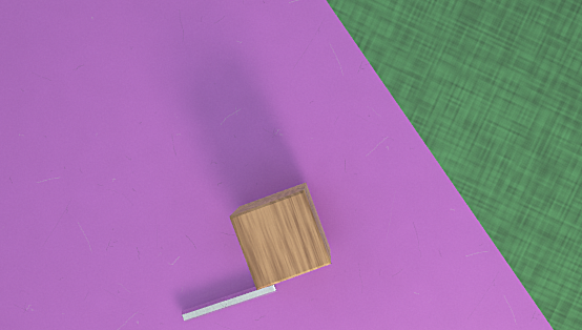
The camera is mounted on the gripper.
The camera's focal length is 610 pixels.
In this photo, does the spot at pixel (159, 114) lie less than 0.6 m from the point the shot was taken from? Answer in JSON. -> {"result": true}
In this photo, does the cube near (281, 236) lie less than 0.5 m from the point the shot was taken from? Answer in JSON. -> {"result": true}
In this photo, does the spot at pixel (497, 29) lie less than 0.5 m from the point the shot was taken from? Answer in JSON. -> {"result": true}
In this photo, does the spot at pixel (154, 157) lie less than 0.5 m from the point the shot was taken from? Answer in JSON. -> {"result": true}
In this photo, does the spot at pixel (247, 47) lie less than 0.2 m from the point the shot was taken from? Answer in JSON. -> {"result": false}
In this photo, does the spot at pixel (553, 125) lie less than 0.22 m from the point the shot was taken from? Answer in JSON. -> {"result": false}
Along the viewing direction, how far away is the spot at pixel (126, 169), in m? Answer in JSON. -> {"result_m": 0.327}
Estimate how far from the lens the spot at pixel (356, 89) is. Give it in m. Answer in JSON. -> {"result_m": 0.318}
